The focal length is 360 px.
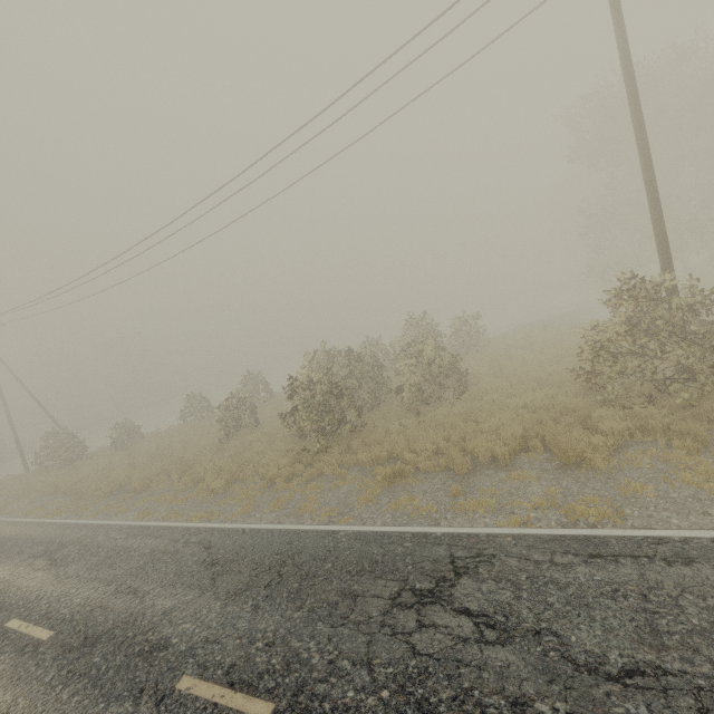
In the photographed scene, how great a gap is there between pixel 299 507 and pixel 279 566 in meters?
2.70

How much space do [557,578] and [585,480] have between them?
3050 mm

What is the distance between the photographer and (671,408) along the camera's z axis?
30.2 ft

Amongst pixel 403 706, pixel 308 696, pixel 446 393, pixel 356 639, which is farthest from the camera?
pixel 446 393

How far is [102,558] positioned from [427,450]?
9682mm

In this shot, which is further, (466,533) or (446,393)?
(446,393)

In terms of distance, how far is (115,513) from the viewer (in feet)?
44.0

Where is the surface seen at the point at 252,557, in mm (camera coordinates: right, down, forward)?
(-2280, 4378, 7805)

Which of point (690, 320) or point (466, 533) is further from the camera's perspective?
point (690, 320)

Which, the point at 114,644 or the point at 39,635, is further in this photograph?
the point at 39,635

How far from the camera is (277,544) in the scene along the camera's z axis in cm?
803

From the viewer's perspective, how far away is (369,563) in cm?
652

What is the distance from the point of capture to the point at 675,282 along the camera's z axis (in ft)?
28.6

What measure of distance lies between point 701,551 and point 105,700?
874cm

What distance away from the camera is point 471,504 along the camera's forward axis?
7.48 meters

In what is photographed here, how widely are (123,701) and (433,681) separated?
14.8 feet

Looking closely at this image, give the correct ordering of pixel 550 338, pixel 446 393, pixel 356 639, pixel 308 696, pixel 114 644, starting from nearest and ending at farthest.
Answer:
pixel 308 696 → pixel 356 639 → pixel 114 644 → pixel 446 393 → pixel 550 338

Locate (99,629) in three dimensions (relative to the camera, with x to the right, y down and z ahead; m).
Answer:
(-4.92, 5.22, 6.83)

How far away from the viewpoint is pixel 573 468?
7.95 metres

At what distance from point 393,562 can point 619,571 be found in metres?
3.38

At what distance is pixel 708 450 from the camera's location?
7.20 metres

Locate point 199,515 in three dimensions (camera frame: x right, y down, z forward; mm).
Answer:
(-4809, 4843, 10875)

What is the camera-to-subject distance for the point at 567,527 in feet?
20.4
